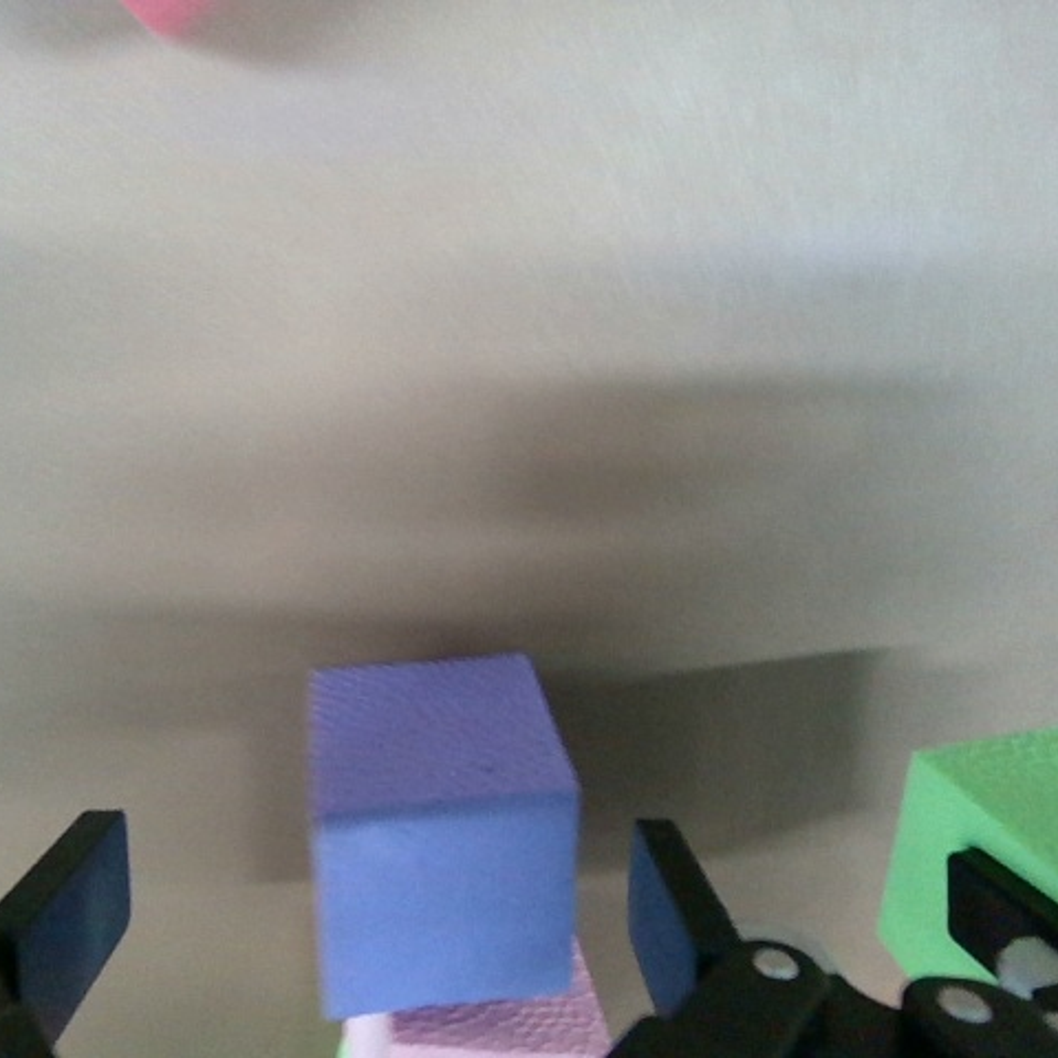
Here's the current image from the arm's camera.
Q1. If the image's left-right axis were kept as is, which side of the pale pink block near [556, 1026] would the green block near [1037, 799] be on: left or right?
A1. right

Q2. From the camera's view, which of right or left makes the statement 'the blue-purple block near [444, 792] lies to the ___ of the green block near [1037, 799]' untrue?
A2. right

